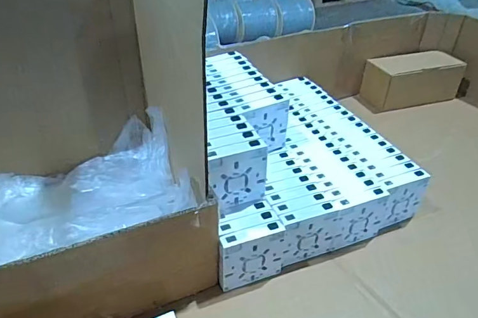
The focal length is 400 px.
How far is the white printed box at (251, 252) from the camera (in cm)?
52.2
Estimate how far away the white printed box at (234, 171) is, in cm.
51.9
